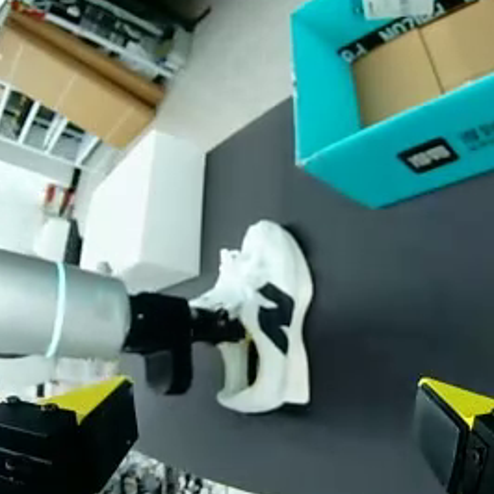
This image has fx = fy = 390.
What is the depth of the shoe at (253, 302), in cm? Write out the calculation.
True span ≈ 24.5 cm
Endpoints: (242, 244), (275, 408)
Apparent span = sqrt((275 - 242)^2 + (408 - 244)^2) = 167 px
Depth = focal length * true span / apparent span = 390 * 24.5 / 167 = 57.2 cm
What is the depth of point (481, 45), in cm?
44.5
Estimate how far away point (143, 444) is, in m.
0.806
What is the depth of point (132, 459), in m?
2.053
